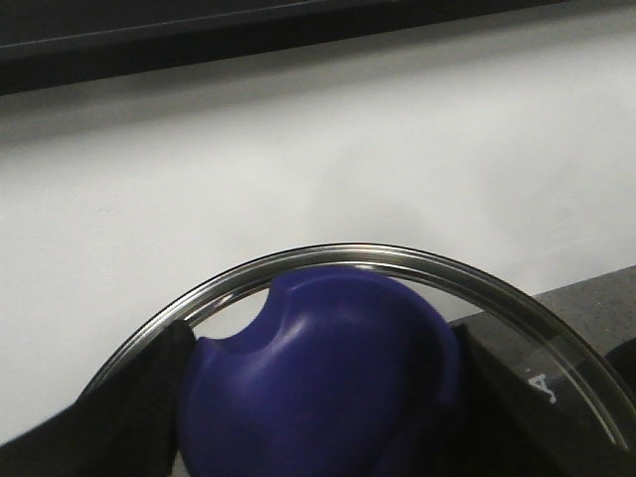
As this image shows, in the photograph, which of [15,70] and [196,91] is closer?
[15,70]

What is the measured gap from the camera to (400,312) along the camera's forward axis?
0.11 metres

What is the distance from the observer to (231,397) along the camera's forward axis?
10.1cm

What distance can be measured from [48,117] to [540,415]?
312mm

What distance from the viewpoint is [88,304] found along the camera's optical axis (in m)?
0.37

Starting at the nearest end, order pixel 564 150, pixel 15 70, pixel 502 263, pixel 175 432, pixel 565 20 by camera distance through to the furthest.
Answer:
1. pixel 175 432
2. pixel 15 70
3. pixel 565 20
4. pixel 564 150
5. pixel 502 263

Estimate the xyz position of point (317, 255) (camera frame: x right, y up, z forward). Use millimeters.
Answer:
(0, -13, 175)

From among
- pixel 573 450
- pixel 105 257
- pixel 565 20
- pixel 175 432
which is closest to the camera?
pixel 573 450

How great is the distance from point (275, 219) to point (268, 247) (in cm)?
2.6

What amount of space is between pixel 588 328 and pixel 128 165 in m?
0.43

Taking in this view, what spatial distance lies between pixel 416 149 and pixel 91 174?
23.8cm

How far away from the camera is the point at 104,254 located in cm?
35.2

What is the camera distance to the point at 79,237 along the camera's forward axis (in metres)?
0.34

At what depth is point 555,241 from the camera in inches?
19.18

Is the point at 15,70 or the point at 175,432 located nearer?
the point at 175,432

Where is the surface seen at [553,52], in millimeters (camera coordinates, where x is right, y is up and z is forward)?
(183, 130, 387)

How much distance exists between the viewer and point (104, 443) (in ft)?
0.22

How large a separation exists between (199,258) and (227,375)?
11.23 inches

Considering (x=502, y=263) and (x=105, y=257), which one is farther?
(x=502, y=263)

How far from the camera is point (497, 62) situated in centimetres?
37.5

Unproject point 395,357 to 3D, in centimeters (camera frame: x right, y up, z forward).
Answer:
(1.7, -3.0, 10.7)

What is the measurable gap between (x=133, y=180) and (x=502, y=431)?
30.3 centimetres

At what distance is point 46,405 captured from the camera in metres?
0.40
